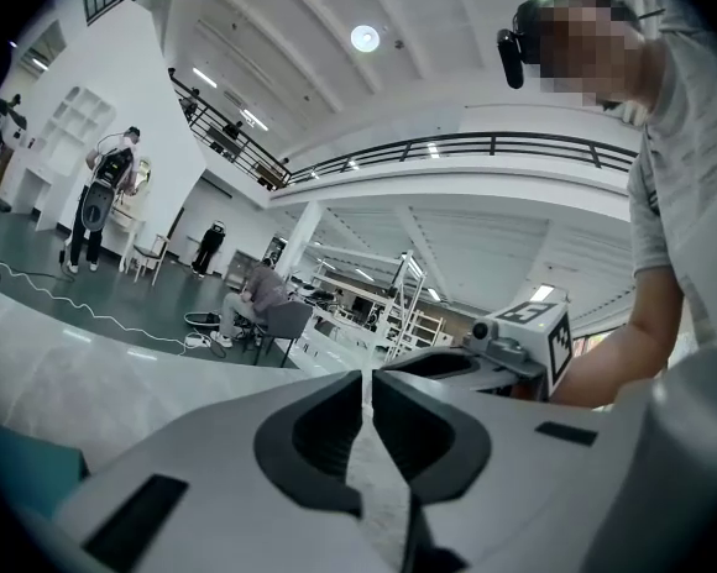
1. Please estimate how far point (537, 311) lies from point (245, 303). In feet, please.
6.8
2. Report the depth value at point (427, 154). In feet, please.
7.4
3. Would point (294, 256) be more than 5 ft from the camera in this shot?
Yes
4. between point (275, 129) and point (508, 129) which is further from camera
point (275, 129)
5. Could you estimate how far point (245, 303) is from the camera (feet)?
5.7
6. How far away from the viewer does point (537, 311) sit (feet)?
0.5
